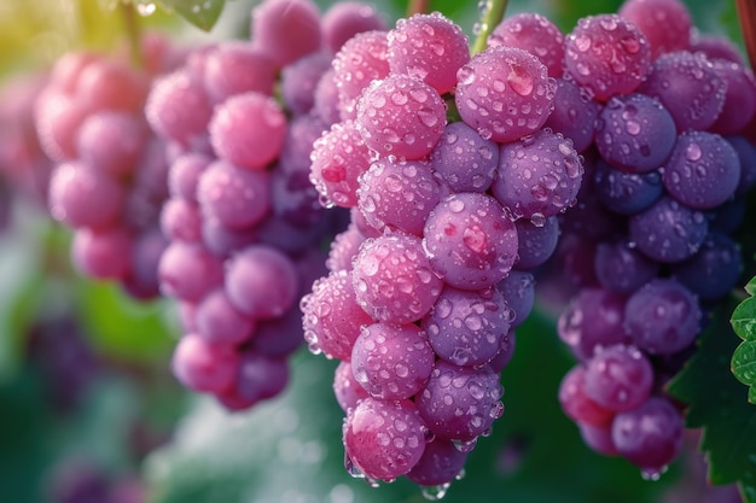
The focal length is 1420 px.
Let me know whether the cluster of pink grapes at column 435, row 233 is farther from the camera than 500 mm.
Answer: no
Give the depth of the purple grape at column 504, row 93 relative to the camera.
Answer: approx. 291 mm
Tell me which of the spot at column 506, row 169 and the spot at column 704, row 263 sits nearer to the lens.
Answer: the spot at column 506, row 169
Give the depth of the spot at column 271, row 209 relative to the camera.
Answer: approx. 389 mm
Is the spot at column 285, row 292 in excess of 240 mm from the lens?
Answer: yes
